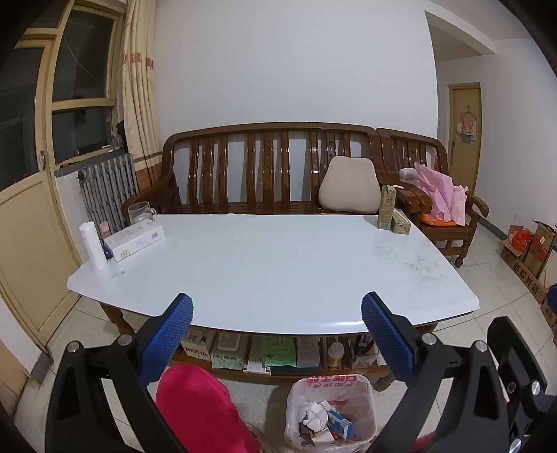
Find the real distance, not the image one, between the white box at x=134, y=240 and point x=136, y=183.
1.000 metres

how far behind point x=434, y=174, depth-wise, is point x=136, y=183?
0.239 metres

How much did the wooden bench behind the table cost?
The photo can't show what the bench cost.

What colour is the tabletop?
White

Range to the white box at x=134, y=240?
0.519 metres

Is the white tube at x=93, y=246 further away from the camera than the bench at x=267, y=168? (yes/no)
No

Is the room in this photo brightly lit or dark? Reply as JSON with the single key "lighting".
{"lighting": "brightly lit"}

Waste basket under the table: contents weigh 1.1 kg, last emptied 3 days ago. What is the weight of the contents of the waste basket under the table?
1.1 kg

